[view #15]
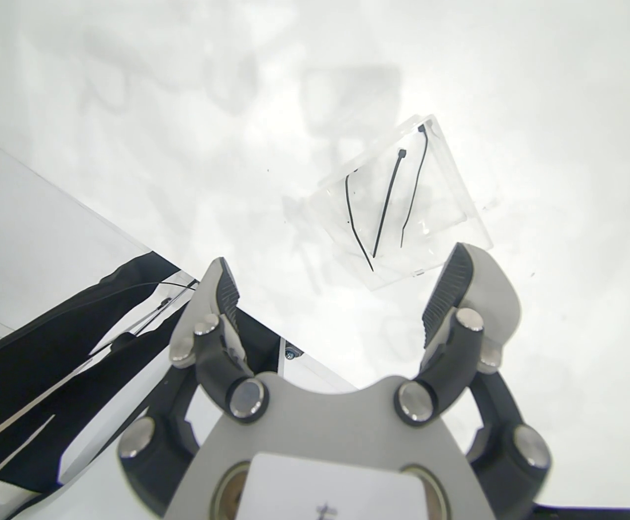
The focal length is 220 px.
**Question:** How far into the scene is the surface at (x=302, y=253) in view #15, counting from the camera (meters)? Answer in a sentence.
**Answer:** I'd estimate 0.225 m.

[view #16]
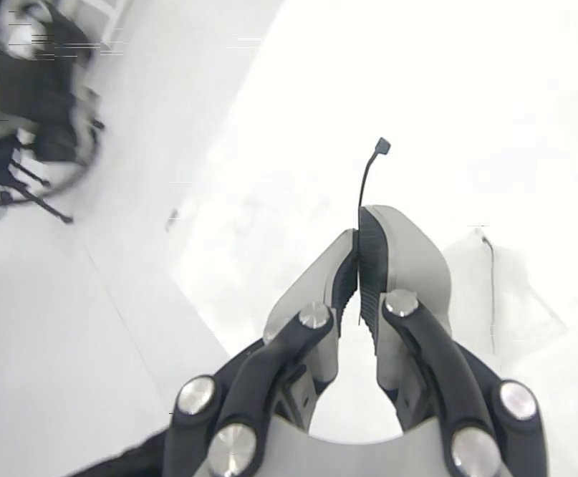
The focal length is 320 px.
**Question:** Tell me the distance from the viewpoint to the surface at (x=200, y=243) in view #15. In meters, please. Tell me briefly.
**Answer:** Somewhere near 0.260 m.

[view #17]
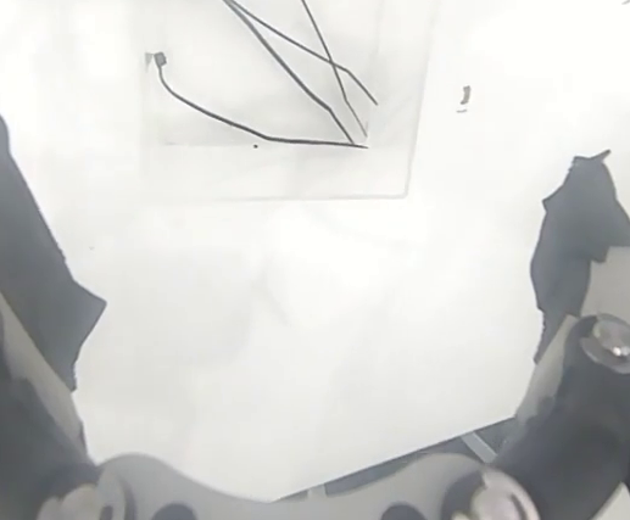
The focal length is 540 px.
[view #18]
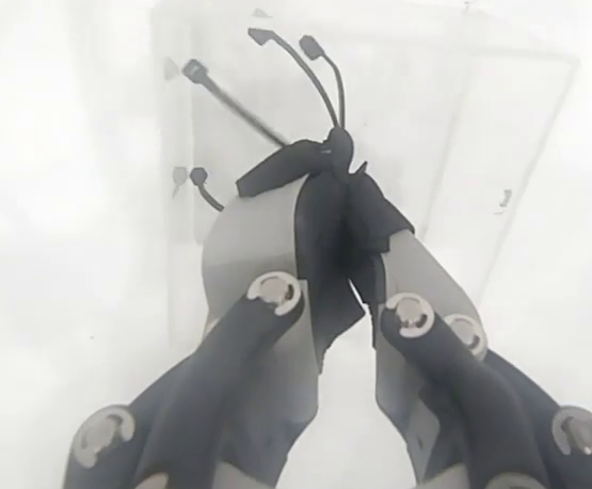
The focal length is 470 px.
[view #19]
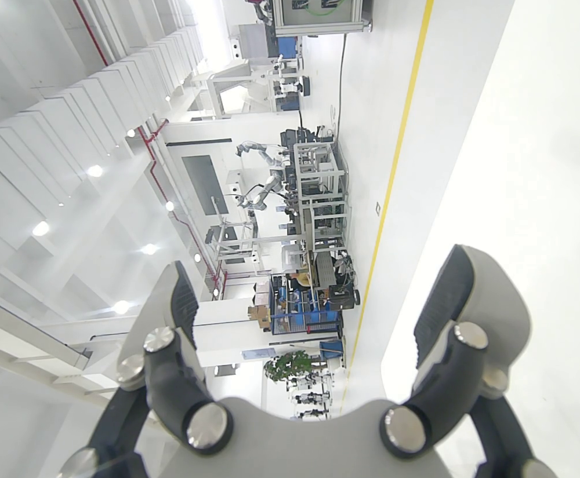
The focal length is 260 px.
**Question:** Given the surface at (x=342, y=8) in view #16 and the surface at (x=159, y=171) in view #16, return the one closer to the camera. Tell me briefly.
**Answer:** The surface at (x=342, y=8) in view #16.

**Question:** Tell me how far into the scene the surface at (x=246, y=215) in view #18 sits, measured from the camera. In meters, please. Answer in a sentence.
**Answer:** The camera is 0.114 m from the surface at (x=246, y=215) in view #18.

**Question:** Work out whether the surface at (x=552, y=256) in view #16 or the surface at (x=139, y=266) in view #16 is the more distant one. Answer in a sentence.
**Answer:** The surface at (x=139, y=266) in view #16 is the farther one.

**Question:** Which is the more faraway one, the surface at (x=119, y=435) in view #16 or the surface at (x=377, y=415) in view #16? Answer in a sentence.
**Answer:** The surface at (x=119, y=435) in view #16 lies farther out.

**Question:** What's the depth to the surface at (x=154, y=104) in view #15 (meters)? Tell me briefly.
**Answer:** 0.184 m or so.

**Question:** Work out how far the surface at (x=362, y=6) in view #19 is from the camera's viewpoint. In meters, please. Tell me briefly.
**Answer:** Around 2.486 m.

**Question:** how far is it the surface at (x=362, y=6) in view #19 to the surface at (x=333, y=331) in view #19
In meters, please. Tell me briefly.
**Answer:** About 5.399 m, straight-line.

